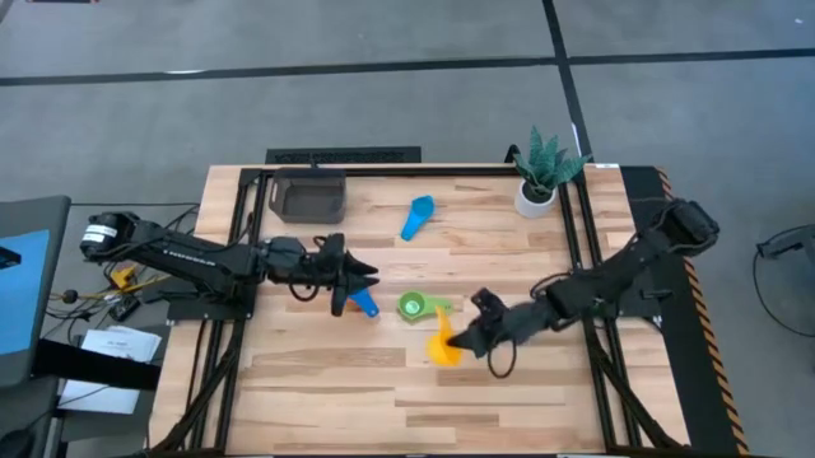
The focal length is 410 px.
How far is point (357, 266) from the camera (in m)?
0.853
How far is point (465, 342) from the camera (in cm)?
81.6
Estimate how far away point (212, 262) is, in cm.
74.4
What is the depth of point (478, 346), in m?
0.728
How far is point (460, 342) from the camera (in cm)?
82.1
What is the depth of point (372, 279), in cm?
83.4
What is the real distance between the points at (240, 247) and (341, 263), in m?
0.201
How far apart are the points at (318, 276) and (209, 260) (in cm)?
20.0
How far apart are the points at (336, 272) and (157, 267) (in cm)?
34.9
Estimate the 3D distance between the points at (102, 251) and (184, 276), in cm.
17.2
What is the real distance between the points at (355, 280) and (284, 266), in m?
0.155
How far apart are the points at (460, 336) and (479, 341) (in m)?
0.096
